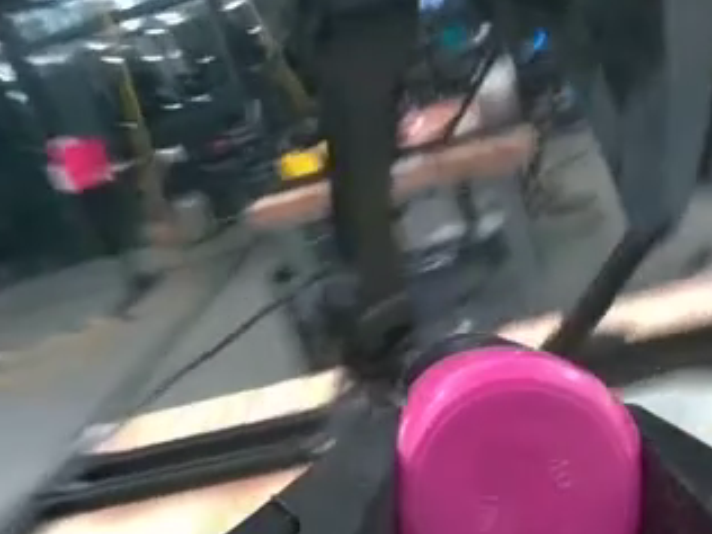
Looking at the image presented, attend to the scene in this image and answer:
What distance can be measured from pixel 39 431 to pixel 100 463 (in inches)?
115.22

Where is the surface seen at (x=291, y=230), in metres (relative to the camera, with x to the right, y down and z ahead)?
(-0.163, -0.093, 1.998)

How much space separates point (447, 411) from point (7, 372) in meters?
4.82

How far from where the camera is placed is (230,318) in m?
3.96

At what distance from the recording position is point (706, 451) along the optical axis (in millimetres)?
83

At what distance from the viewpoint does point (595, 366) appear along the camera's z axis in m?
0.65

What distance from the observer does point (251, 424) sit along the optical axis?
2.574 feet

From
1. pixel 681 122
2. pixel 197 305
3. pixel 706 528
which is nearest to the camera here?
pixel 706 528

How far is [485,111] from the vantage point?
6.705 ft

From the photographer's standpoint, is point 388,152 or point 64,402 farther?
point 64,402

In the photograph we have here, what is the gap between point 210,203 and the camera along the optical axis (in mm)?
4867

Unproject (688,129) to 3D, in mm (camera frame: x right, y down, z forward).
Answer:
(72, -30, 153)

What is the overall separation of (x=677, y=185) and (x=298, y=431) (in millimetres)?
618

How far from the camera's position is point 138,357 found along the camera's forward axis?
3947 mm

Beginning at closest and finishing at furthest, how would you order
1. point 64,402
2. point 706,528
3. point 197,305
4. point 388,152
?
point 706,528 < point 388,152 < point 64,402 < point 197,305

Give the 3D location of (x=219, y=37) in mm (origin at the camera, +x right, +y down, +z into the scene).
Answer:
(-779, -1344, 4510)

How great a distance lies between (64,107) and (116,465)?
14.486ft

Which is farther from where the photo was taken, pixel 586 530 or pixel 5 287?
pixel 5 287

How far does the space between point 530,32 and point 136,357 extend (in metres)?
3.97

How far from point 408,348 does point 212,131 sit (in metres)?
4.22

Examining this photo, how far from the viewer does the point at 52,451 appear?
3181 millimetres

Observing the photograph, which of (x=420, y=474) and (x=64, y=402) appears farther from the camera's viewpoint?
(x=64, y=402)

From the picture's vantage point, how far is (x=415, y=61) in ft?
1.67
